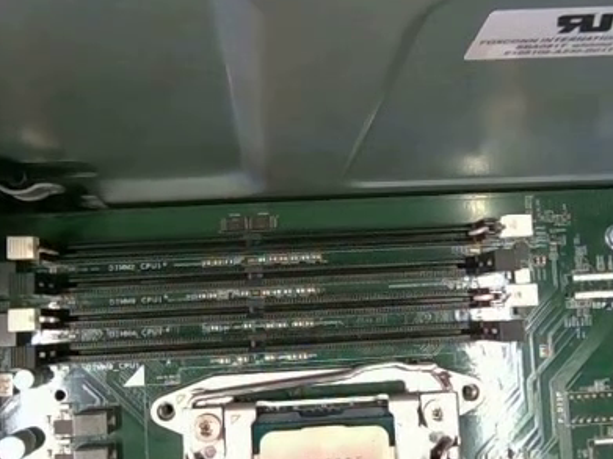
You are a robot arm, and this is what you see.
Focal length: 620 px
**What's the depth to the case wall located at (x=272, y=63)?
1. 10.3 centimetres
2. 18.5 centimetres**
1.

**is the camera less than 7 centimetres away from the spot at (x=392, y=121)
1. No
2. Yes**
1.

**Of the spot at (x=286, y=373) and the spot at (x=378, y=25), which has the smaller depth?
1. the spot at (x=286, y=373)
2. the spot at (x=378, y=25)**
2.

**Check whether the distance from the camera to the spot at (x=110, y=259) is below 40 centimetres.
1. Yes
2. No**
1.

